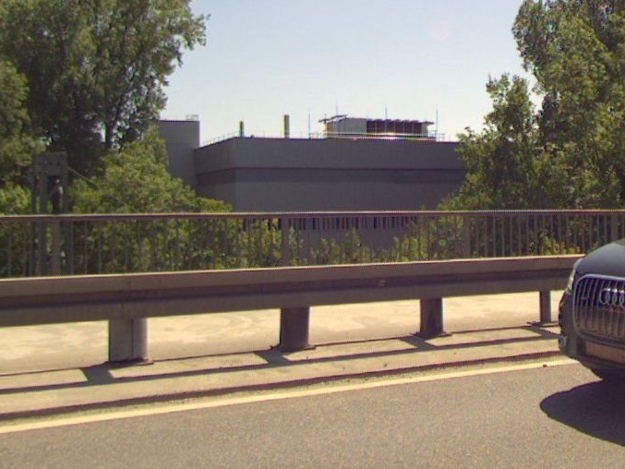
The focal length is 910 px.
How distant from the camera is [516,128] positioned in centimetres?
4814

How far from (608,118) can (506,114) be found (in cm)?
507

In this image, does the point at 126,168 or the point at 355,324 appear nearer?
the point at 355,324

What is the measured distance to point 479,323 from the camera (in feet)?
27.1

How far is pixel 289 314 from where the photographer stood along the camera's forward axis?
293 inches

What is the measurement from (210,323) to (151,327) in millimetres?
523

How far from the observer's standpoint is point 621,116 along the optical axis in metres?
46.2

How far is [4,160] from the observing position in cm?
8089

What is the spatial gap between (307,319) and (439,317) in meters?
1.26

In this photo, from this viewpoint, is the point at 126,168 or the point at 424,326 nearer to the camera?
the point at 424,326

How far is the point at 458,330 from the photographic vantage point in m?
7.97

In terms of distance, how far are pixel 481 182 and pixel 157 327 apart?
39.2 m

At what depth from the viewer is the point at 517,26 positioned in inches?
2984

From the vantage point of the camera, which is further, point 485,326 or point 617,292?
point 485,326

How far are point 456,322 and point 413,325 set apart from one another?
0.51 m

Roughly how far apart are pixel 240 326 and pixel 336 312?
1.16m

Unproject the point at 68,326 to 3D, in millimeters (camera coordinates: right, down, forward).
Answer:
(-2117, 766, 8308)

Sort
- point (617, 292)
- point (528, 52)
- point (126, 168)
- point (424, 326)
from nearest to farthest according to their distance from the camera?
point (617, 292), point (424, 326), point (126, 168), point (528, 52)

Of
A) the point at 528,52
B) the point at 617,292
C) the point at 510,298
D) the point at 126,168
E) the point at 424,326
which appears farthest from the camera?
the point at 528,52

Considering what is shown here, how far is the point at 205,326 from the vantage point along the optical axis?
328 inches

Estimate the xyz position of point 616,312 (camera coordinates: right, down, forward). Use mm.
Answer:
(2014, 495, 5887)

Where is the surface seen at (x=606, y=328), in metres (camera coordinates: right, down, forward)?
(1.92, 0.59, 5.83)

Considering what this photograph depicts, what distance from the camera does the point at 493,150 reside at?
145 ft
